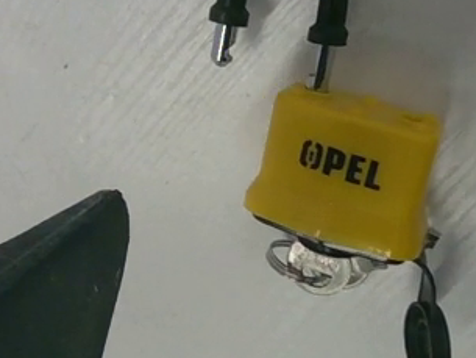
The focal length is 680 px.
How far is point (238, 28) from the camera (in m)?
0.193
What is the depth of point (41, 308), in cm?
10.2
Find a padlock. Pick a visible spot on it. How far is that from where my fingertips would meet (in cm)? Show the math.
Where the fingertips would meet: pixel (309, 205), depth: about 14.9 cm
Padlock: pixel (339, 189), depth: about 17.4 cm
Forward = object depth - fingertip depth = 17.4 - 14.9 = 2.5 cm
Right of the fingertips: about 0.7 cm
Down from the fingertips: about -0.1 cm
Distance = sqrt(forward^2 + right^2 + down^2) = sqrt(2.5^2 + 0.7^2 + (-0.1)^2) = 2.6 cm
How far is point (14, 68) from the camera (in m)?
0.212
